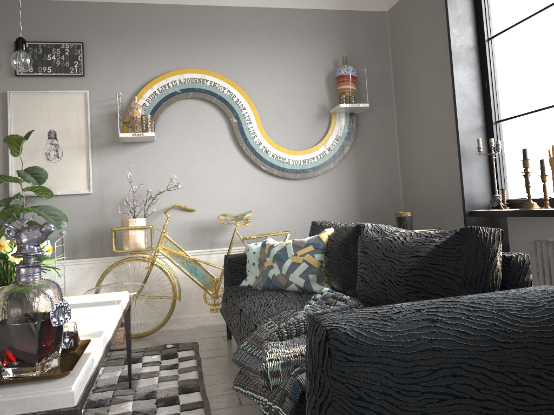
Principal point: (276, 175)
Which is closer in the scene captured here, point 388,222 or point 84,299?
point 84,299

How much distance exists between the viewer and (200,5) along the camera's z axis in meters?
4.00

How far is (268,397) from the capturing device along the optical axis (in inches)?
56.7

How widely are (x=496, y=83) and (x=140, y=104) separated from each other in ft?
8.71

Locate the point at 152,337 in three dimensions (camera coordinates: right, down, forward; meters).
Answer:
(-0.91, 1.19, 3.50)

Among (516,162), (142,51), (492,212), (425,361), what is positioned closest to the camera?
(425,361)

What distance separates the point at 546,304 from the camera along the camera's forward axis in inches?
55.7

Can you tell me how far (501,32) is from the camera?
3.23 meters

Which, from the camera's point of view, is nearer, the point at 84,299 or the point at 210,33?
the point at 84,299

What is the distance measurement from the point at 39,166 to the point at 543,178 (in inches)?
136

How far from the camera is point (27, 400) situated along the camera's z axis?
3.54 ft

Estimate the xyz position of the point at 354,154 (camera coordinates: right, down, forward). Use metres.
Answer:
(0.68, -0.18, 4.19)

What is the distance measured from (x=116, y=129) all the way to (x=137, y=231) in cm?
85

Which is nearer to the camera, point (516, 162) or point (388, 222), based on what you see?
point (516, 162)

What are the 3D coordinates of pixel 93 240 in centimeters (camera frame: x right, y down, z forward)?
(-141, 50, 368)

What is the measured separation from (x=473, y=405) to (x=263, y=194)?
2.82 m

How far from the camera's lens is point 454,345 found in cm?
128

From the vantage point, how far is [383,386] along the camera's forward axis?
3.99ft

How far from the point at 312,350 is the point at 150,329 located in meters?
2.55

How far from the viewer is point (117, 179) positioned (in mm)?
3747

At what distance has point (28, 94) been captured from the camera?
3.64m

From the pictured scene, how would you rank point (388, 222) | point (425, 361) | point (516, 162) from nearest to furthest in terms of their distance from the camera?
point (425, 361) → point (516, 162) → point (388, 222)

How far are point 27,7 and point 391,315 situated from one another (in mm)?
3691
